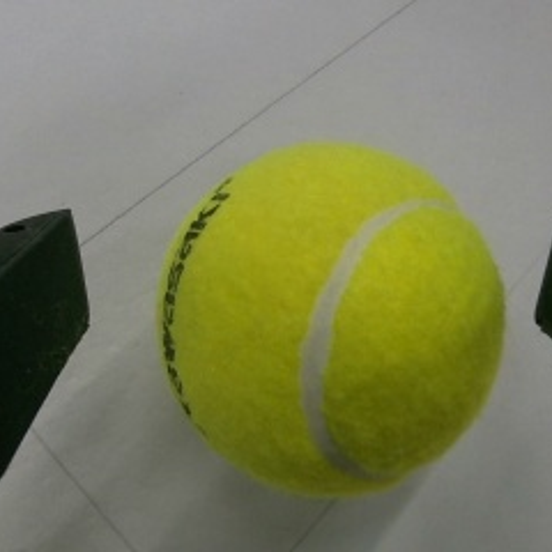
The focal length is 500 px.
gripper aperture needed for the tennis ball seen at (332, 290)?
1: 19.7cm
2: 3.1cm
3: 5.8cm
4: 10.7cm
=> 3: 5.8cm
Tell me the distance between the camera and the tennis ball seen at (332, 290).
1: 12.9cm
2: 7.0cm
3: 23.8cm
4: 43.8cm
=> 2: 7.0cm
